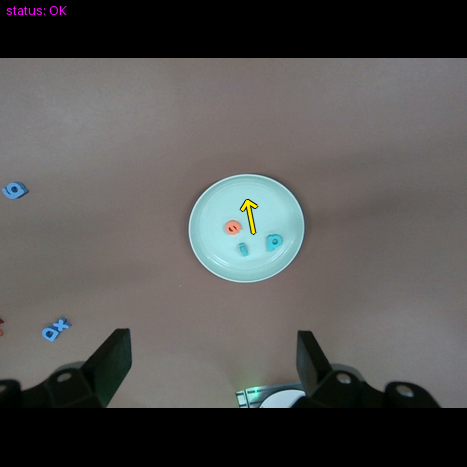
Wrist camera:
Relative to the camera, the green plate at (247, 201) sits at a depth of 48.7 cm.
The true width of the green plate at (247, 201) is 19.9 cm.
